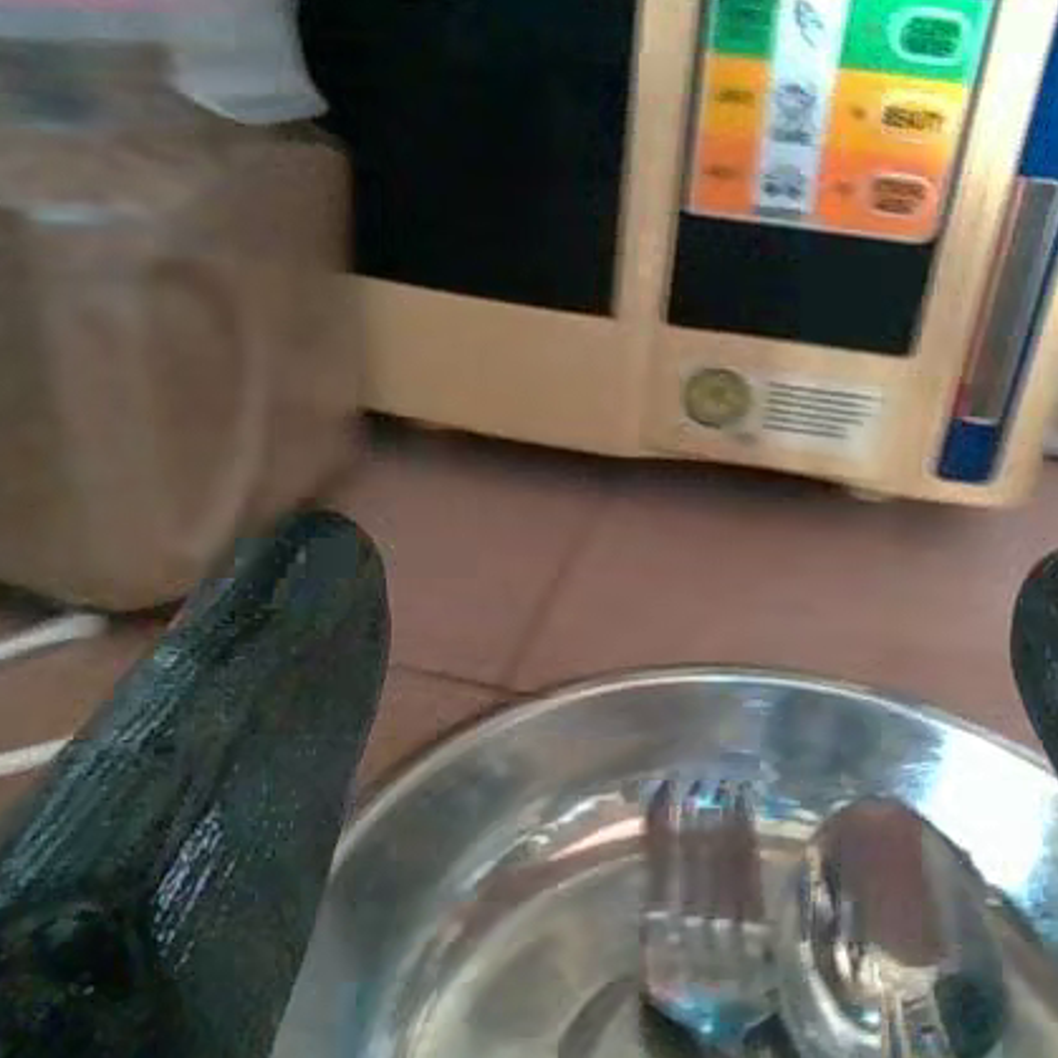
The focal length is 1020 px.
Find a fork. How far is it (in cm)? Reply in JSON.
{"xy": [708, 935], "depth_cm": 18.8}
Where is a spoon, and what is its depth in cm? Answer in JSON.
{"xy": [895, 1006], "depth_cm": 17.5}
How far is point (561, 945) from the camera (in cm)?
18.9
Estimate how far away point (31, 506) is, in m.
0.231
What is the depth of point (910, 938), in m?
0.185
